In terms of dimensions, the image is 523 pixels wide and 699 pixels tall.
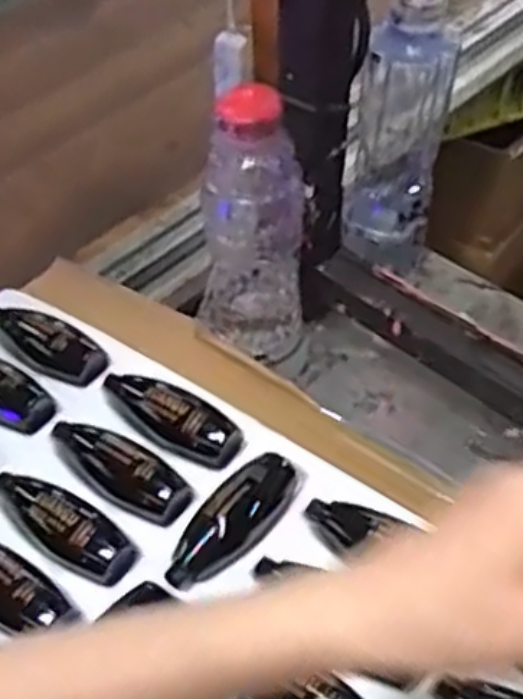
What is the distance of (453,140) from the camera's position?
134.2 cm

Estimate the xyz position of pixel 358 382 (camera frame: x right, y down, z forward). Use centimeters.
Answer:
(6.8, 2.4, 66.7)

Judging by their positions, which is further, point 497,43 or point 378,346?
point 497,43

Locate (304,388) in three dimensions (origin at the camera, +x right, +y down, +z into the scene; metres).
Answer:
(0.030, 0.028, 0.664)

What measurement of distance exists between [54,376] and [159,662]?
354 millimetres

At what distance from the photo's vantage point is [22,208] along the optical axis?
2.999 feet

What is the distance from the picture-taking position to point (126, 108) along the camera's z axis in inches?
40.34

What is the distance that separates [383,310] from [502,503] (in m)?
0.32

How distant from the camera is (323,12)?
53.2 centimetres

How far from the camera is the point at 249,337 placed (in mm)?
671

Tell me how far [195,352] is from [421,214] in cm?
19.1

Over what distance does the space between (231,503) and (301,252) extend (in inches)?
7.22

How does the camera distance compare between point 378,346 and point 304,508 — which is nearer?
point 304,508

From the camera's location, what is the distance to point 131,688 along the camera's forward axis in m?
0.32

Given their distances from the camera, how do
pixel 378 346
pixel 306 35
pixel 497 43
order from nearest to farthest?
pixel 306 35 → pixel 378 346 → pixel 497 43

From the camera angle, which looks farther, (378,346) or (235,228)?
(378,346)

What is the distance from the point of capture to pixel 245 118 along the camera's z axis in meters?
0.54

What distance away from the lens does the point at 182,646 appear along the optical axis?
32.2cm

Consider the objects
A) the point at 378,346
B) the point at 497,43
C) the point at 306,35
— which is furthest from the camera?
the point at 497,43

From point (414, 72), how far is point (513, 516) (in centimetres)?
35.5

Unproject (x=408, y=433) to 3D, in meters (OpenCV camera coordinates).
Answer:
(0.098, 0.057, 0.630)

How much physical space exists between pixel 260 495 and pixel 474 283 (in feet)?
0.91

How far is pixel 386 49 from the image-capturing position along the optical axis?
0.58 meters
